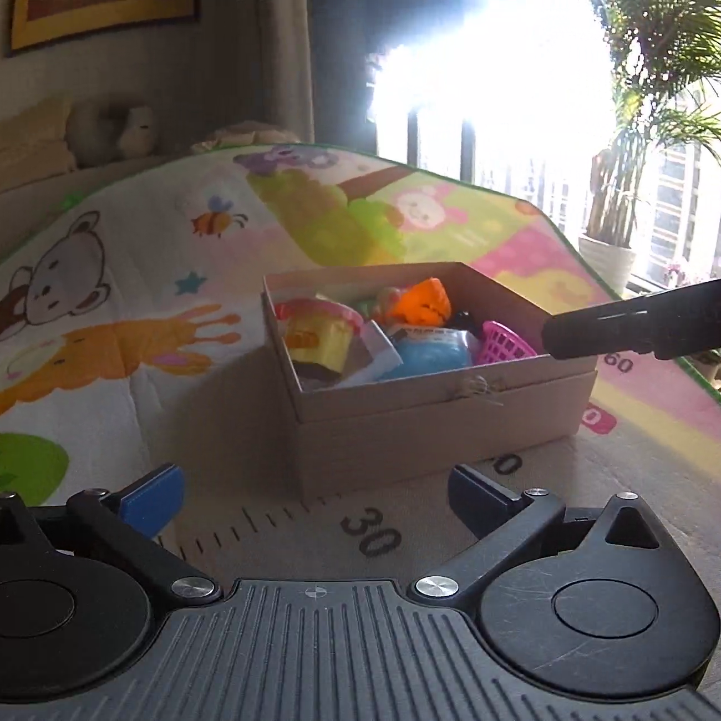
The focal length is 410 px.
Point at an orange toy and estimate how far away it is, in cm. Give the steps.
Location: (425, 304)
Endpoints: (396, 302), (449, 302)
Span in the image = 449 - 396 = 53 px
Actual span: about 4.3 cm
Distance = focal length * actual span / span in the image = 410 * 4.3 / 53 = 33.3 cm
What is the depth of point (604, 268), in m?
1.425
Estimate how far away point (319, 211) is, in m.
0.559
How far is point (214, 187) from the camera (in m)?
0.582
